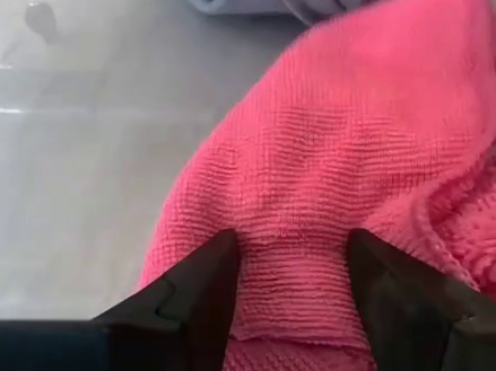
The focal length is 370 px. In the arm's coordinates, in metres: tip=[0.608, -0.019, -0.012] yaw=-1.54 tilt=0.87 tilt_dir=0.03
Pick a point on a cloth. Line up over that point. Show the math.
Cloth: at (289, 290)
Going straight down, the gripper lands at: (297, 249)
Offset right in the picture ≈ -0.003 m
Offset up in the picture ≈ -0.014 m
Picture right, in the arm's axes = (cos(yaw), sin(yaw)) = (cos(-1.54), sin(-1.54)) = (0.031, -1.000)
Picture up, in the arm's axes = (-sin(yaw), cos(yaw)) = (1.000, 0.031)
Move = offset right × picture right + offset up × picture up = -0.003 × (0.031, -1.000) + (-0.014) × (1.000, 0.031) = (-0.014, 0.003) m
New position = tip + move = (0.608, -0.019) + (-0.014, 0.003) = (0.594, -0.016) m
Length of the move = √((-0.014)² + 0.003²) = 0.014 m
Lined up to begin with (within 0.02 m)? 0.014 < 0.02, so yes
